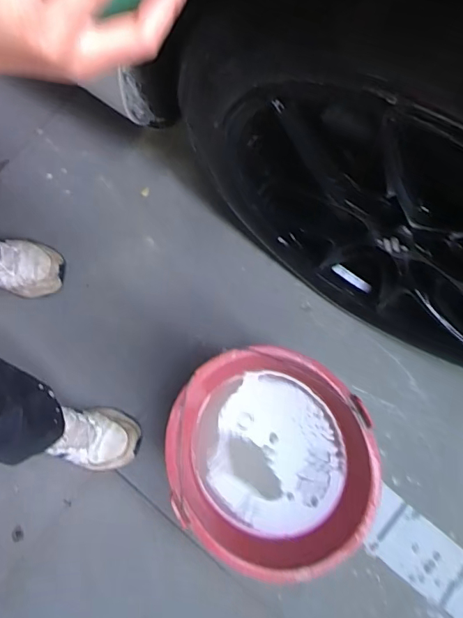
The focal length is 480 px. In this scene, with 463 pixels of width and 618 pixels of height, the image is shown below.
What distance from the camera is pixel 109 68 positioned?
1.084ft

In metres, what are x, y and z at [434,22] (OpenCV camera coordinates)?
(0.147, -0.207, 0.350)

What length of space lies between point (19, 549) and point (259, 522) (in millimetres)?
427

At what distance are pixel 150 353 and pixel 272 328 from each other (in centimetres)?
23.6

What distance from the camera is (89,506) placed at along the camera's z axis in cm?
84.6

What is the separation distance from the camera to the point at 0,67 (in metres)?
0.326

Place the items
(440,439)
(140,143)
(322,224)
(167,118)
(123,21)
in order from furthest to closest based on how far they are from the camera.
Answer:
(140,143) > (440,439) > (167,118) > (322,224) > (123,21)

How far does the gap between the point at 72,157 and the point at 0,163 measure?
0.491ft

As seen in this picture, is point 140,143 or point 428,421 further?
point 140,143

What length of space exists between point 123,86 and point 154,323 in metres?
0.426

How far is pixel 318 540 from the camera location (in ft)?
2.357

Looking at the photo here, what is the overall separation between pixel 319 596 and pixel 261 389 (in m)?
0.411

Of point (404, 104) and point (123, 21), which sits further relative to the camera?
point (404, 104)

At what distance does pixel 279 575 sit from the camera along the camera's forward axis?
2.163 feet

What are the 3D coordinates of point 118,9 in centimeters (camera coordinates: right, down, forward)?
(-7.0, -18.6, 30.1)

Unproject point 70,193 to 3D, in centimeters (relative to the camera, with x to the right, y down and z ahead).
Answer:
(-33.4, -24.0, 100.8)

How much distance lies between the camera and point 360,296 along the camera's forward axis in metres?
0.867

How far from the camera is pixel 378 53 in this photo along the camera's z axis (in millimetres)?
382

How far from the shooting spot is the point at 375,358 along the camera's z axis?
0.960 metres

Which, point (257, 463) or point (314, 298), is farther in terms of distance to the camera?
point (314, 298)

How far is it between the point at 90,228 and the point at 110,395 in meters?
0.341

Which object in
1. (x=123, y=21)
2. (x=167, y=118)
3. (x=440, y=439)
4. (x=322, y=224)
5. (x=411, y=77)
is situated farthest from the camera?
(x=440, y=439)

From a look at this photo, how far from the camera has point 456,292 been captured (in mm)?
656
